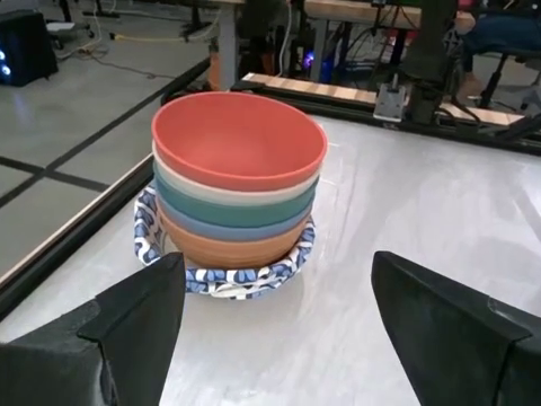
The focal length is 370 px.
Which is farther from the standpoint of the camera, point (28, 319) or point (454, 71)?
point (454, 71)

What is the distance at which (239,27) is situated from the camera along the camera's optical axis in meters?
2.018

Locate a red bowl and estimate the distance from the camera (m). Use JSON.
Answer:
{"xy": [239, 140], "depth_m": 0.373}

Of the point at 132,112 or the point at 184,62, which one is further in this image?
the point at 184,62

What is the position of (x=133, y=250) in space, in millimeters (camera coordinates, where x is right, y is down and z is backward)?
(-163, 57, -421)

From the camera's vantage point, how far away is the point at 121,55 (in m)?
3.793

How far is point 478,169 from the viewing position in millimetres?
636

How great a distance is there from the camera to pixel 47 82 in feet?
10.012

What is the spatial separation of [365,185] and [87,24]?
15.727 ft

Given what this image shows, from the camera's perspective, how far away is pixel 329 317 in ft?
1.213

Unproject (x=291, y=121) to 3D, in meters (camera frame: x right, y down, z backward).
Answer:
(0.019, -0.078, -0.353)

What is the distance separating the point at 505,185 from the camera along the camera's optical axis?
601mm

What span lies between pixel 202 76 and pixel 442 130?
2.828 m

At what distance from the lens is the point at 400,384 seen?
0.319m

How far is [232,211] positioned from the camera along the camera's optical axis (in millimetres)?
292

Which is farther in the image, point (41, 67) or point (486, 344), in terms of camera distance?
point (41, 67)

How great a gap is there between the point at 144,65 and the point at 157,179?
370.2cm

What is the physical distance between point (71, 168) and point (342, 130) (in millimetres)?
1782
